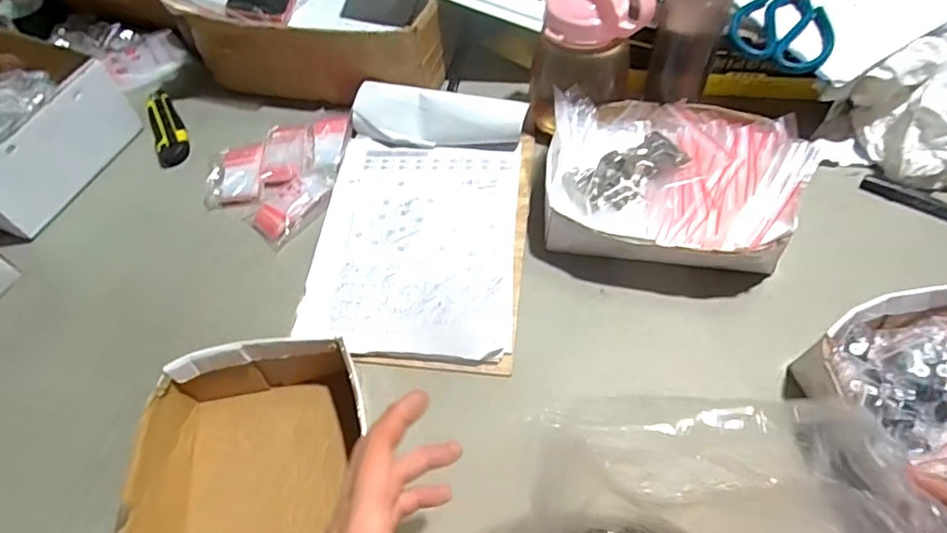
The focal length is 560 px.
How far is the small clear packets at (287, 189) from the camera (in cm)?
66.4
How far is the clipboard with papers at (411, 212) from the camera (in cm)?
59.1
